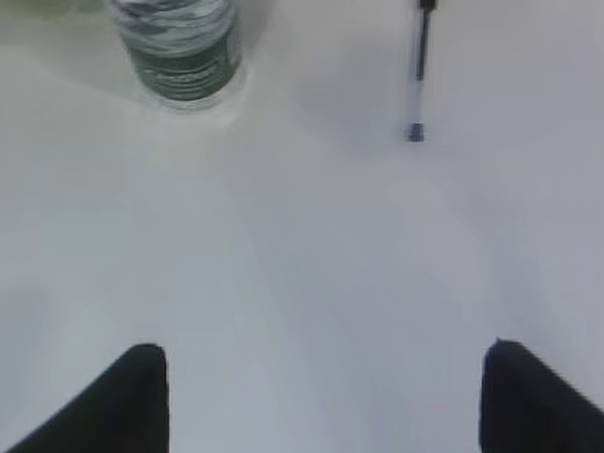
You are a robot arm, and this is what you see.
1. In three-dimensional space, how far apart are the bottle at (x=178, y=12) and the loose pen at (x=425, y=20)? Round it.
Around 18 cm.
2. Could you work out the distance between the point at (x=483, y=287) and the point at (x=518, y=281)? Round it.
Around 2 cm.
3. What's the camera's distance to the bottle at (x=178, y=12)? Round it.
Around 29 cm.
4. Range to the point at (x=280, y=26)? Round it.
Around 41 cm.
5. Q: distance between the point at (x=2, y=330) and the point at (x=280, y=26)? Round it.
Around 23 cm.
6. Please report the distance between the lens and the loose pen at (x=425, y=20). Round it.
Around 41 cm.
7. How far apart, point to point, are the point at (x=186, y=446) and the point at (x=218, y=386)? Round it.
Around 3 cm.
